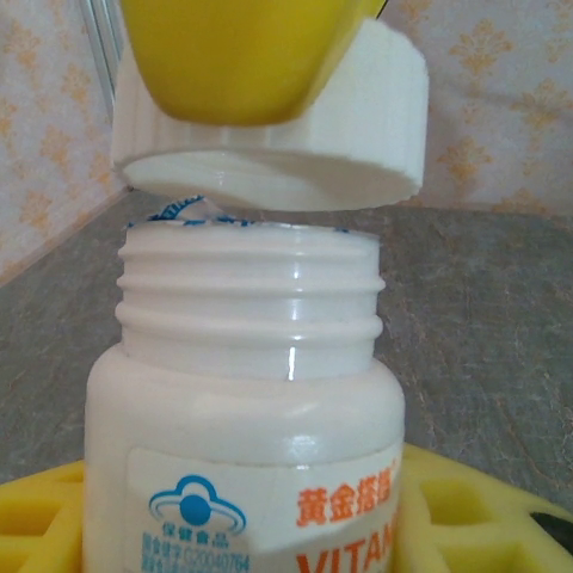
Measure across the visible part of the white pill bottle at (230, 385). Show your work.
Real size ≈ 4.2 cm
Endpoints: (87, 385), (399, 385)
Size in the image = 399 - 87 = 312 px
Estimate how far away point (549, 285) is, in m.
0.40
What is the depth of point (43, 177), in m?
0.62
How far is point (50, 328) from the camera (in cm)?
45.1
